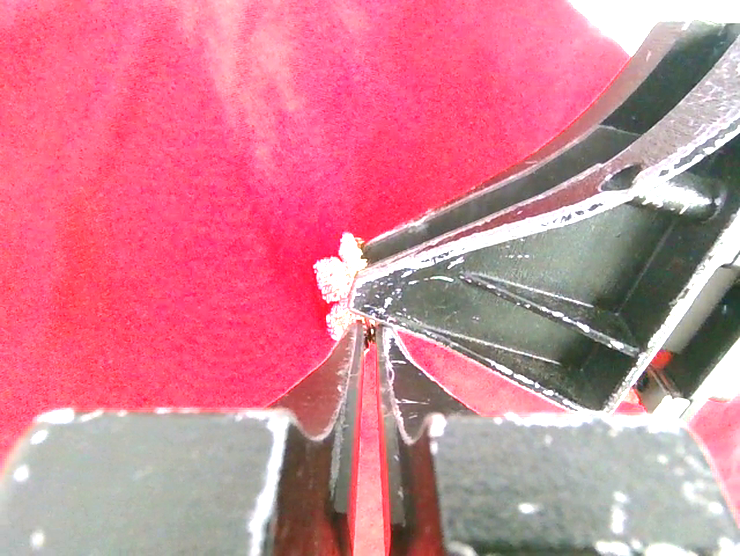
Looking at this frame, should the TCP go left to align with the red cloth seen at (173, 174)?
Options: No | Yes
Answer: Yes
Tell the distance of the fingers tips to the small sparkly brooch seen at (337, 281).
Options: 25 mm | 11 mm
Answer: 25 mm
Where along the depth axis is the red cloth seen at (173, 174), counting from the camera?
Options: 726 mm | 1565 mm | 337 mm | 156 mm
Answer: 156 mm
